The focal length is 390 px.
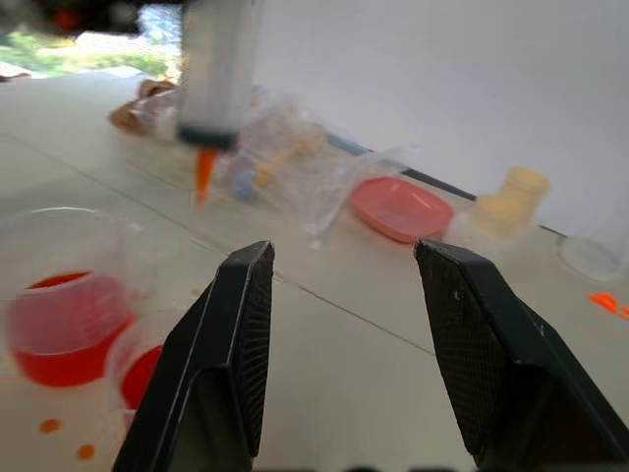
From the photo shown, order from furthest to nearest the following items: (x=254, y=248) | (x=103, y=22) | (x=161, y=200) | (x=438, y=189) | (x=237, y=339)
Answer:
1. (x=438, y=189)
2. (x=161, y=200)
3. (x=103, y=22)
4. (x=254, y=248)
5. (x=237, y=339)

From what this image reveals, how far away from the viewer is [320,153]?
2.179 feet

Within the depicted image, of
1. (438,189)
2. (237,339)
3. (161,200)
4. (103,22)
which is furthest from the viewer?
(438,189)

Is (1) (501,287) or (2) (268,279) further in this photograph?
(2) (268,279)

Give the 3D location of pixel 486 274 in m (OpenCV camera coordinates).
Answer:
(0.034, 0.007, 0.072)

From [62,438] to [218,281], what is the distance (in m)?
0.266

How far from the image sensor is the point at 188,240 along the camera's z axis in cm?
44.8

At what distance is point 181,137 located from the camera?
25.7cm

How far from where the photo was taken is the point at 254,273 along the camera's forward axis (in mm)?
78

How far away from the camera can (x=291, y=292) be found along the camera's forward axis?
40.9cm

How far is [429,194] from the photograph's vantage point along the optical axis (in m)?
0.607

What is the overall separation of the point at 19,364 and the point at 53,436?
5.4 cm

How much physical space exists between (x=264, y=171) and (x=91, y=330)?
32.0 cm

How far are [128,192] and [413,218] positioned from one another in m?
0.393

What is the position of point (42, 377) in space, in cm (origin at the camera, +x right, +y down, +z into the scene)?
(-18.6, 9.9, 26.8)

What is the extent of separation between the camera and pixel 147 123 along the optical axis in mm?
567

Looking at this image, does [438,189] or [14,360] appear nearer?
[14,360]

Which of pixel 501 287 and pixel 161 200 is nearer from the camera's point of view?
pixel 501 287

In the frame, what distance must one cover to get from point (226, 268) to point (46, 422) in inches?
10.76

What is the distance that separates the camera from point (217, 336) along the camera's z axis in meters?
0.063

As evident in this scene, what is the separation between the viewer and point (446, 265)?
0.080 m

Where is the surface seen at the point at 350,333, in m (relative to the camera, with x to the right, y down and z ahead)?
(0.040, 0.095, 0.372)
